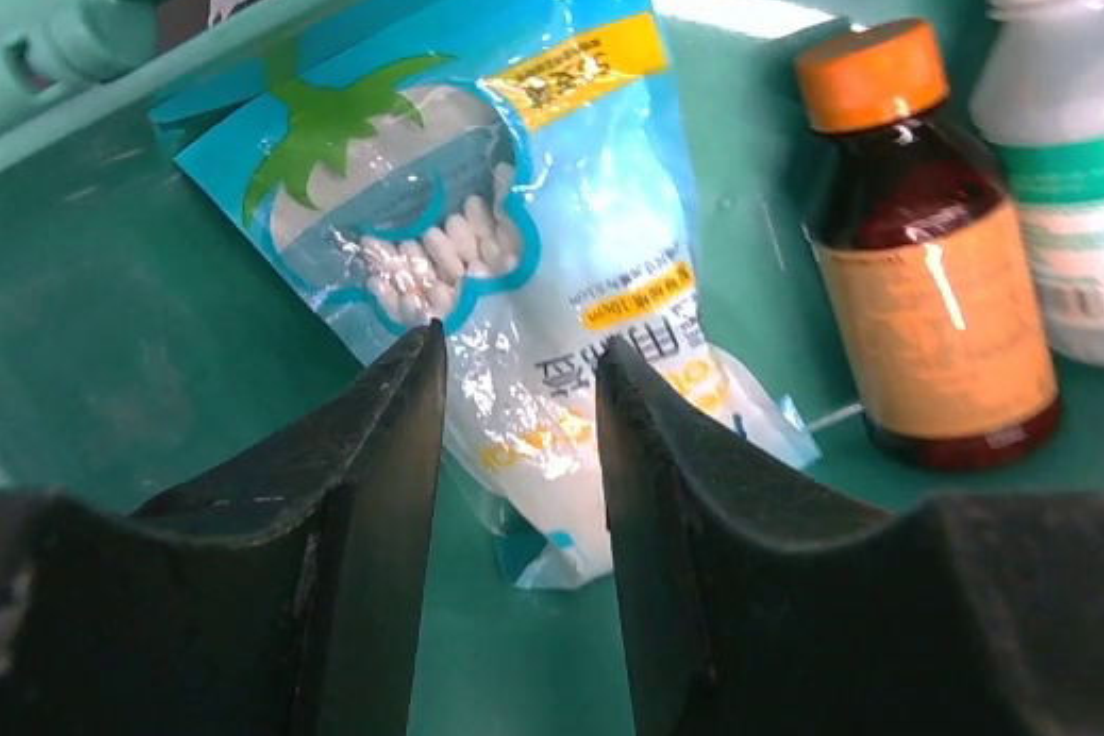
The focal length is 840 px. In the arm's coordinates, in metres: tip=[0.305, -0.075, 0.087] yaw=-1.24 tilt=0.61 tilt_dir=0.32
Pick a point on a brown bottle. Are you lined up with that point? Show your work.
Brown bottle: at (926, 288)
Going straight down, the gripper lands at: (518, 304)
Gap right in the picture ~ 0.085 m
Gap up in the picture ~ 0.005 m
Picture right, in the arm's axes = (cos(yaw), sin(yaw)) = (cos(-1.24), sin(-1.24)) = (0.325, -0.946)
Picture up, in the arm's axes = (-sin(yaw), cos(yaw)) = (0.946, 0.325)
Move = gap right * picture right + gap up * picture up = 0.085 * (0.325, -0.946) + 0.005 * (0.946, 0.325) = (0.032, -0.079) m
Target = tip + move = (0.305, -0.075) + (0.032, -0.079) = (0.337, -0.154) m
Distance to move = sqrt(0.032**2 + (-0.079)**2) = 0.085 m
Lined up (within 0.02 m)? 0.085 >= 0.02, so no
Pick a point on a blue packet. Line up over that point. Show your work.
Blue packet: at (481, 224)
Going straight down, the gripper lands at: (518, 304)
Gap right in the picture ~ -0.007 m
Gap up in the picture ~ 0.018 m
Picture right, in the arm's axes = (cos(yaw), sin(yaw)) = (cos(-1.24), sin(-1.24)) = (0.325, -0.946)
Picture up, in the arm's axes = (-sin(yaw), cos(yaw)) = (0.946, 0.325)
Move = gap right * picture right + gap up * picture up = -0.007 * (0.325, -0.946) + 0.018 * (0.946, 0.325) = (0.015, 0.012) m
Target = tip + move = (0.305, -0.075) + (0.015, 0.012) = (0.320, -0.063) m
Distance to move = sqrt(0.015**2 + 0.012**2) = 0.019 m
Lined up before the move (within 0.02 m)? 0.019 < 0.02, so yes
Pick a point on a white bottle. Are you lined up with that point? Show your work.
White bottle: at (1096, 181)
Going straight down, the gripper lands at: (518, 304)
Gap right in the picture ~ 0.118 m
Gap up in the picture ~ 0.027 m
Picture right, in the arm's axes = (cos(yaw), sin(yaw)) = (cos(-1.24), sin(-1.24)) = (0.325, -0.946)
Picture up, in the arm's axes = (-sin(yaw), cos(yaw)) = (0.946, 0.325)
Move = gap right * picture right + gap up * picture up = 0.118 * (0.325, -0.946) + 0.027 * (0.946, 0.325) = (0.064, -0.103) m
Target = tip + move = (0.305, -0.075) + (0.064, -0.103) = (0.369, -0.178) m
Distance to move = sqrt(0.064**2 + (-0.103)**2) = 0.121 m
Lined up (within 0.02 m)? 0.121 >= 0.02, so no
